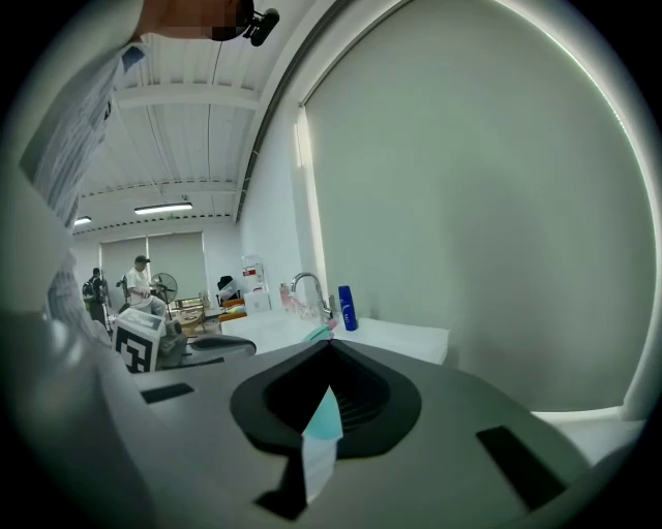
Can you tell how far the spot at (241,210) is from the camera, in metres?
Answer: Roughly 3.528 metres from the viewpoint.
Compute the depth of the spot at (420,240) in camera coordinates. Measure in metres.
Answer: Roughly 0.541 metres.
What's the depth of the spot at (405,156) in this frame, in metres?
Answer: 0.525 metres.
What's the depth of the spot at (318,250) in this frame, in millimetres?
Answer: About 1050 millimetres.
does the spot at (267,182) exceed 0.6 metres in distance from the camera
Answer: Yep.
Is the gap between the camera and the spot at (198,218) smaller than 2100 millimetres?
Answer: Nope.
